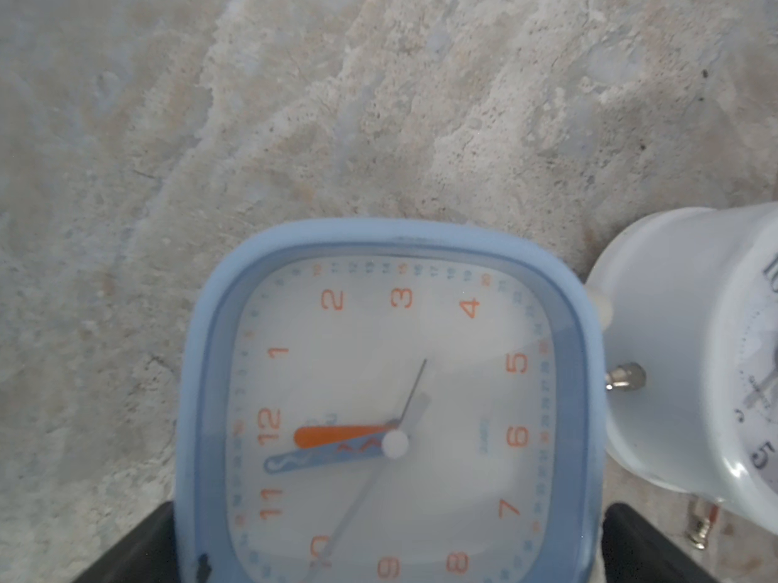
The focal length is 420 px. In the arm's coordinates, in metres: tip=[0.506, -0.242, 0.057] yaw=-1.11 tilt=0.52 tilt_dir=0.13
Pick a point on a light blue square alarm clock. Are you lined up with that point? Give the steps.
Light blue square alarm clock: at (393, 418)
Where the gripper would land: (403, 514)
Gap right in the image ≈ -0.002 m
Gap up in the image ≈ 0.021 m
Image right, in the arm's axes = (cos(yaw), sin(yaw)) = (cos(-1.11), sin(-1.11)) = (0.445, -0.896)
Image up, in the arm's axes = (-sin(yaw), cos(yaw)) = (0.896, 0.445)
Move = gap right · image right + gap up · image up = -0.002 · (0.445, -0.896) + 0.021 · (0.896, 0.445) = (0.018, 0.011) m
Goal = tip + move = (0.506, -0.242) + (0.018, 0.011) = (0.524, -0.231) m
Distance to move = √(0.018² + 0.011²) = 0.021 m
Lined up (within 0.02 m)? 0.021 ≥ 0.02, so no
